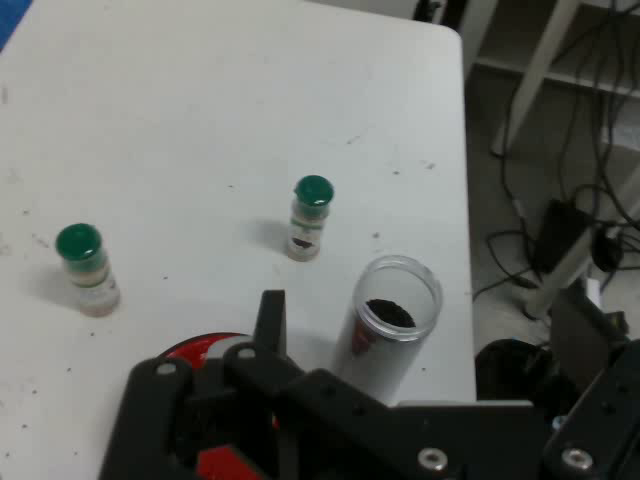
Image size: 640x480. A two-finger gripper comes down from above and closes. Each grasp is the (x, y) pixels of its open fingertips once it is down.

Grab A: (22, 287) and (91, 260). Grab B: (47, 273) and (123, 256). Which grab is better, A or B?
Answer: B

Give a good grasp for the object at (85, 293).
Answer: [[50, 272], [119, 249]]

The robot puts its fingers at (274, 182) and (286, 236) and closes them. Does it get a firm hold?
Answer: No

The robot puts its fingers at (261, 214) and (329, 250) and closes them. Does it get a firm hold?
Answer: No

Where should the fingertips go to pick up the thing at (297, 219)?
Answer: [[281, 203], [341, 214]]

